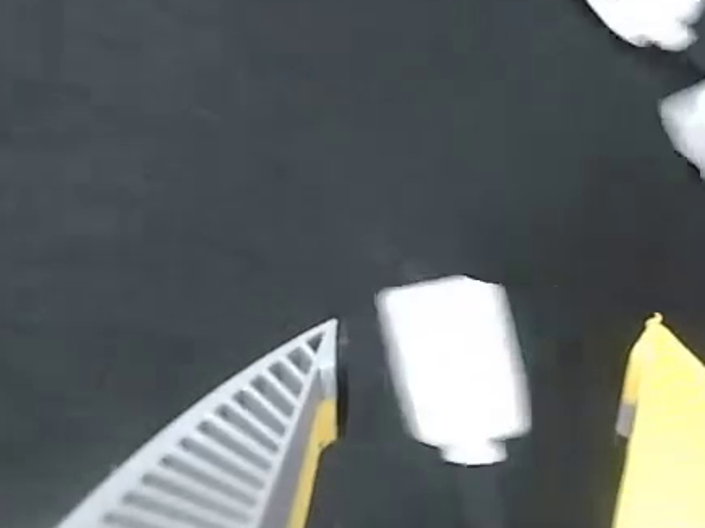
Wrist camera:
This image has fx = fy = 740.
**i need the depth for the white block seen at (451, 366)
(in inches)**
8.9 inches

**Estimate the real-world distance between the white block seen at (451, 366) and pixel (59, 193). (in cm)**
13.1 centimeters

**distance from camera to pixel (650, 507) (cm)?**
8.4 centimeters

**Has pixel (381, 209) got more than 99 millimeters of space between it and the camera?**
yep

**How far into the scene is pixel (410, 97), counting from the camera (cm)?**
25.3 centimeters

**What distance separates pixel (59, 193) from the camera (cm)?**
23.0 centimeters

